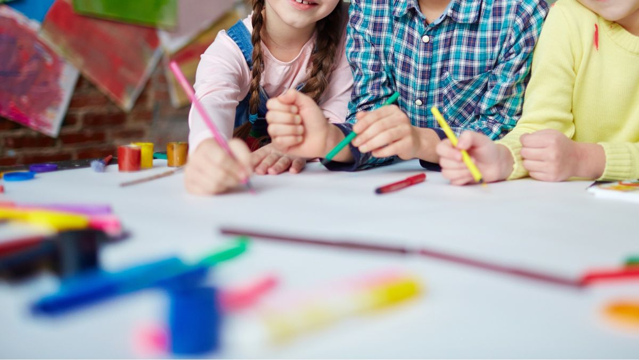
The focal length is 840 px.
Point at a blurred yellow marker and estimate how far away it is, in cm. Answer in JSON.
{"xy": [454, 143], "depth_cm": 91.1}
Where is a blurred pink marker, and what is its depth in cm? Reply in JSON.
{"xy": [204, 114], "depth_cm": 87.1}
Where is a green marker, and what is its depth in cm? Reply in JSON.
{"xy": [353, 134], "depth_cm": 94.6}
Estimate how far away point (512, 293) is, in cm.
59.6
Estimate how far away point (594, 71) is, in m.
1.089
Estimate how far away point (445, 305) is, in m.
0.582
